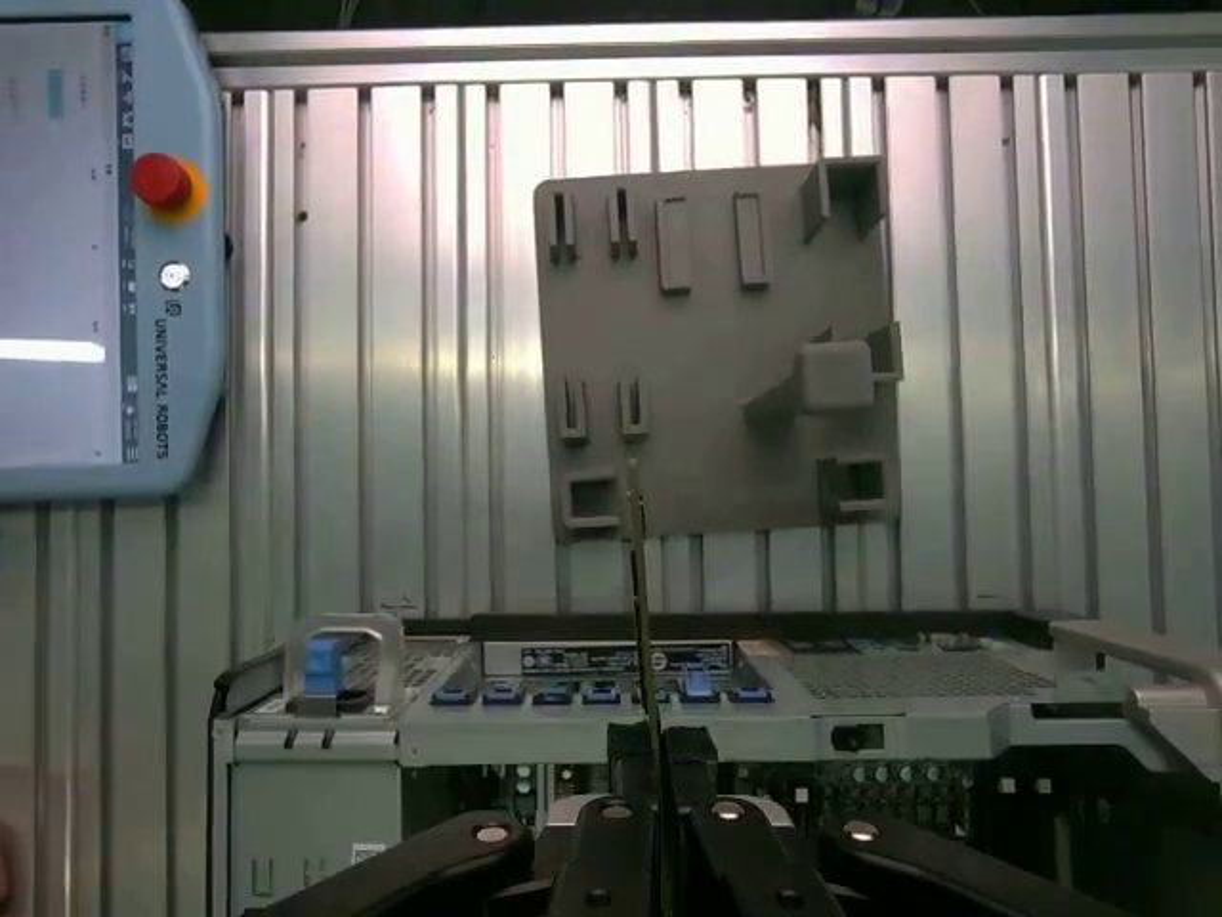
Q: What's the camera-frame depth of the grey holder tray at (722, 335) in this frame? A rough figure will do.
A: 45 centimeters
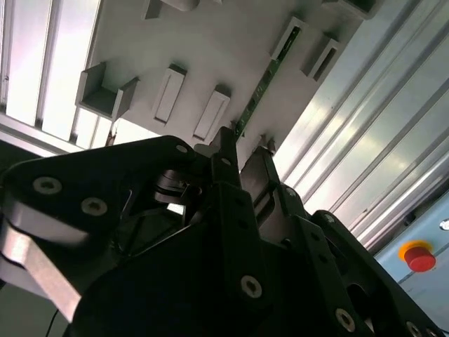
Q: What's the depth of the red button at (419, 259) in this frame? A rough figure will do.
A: 31 centimeters
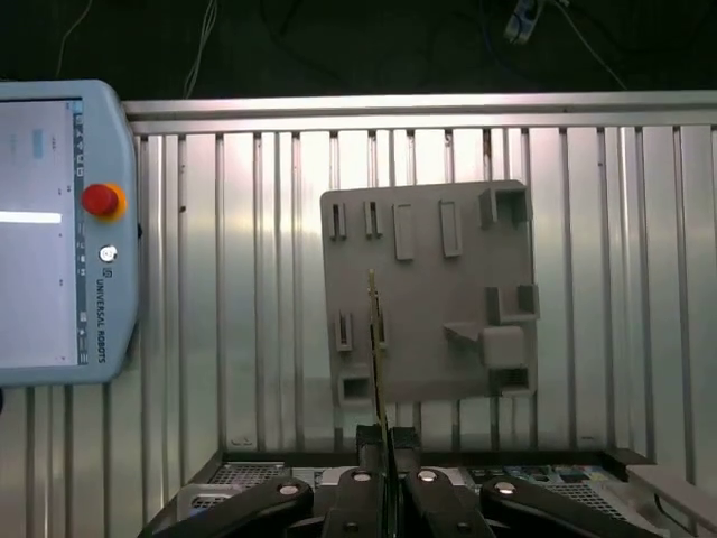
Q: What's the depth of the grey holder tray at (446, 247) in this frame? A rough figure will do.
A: 44 centimeters
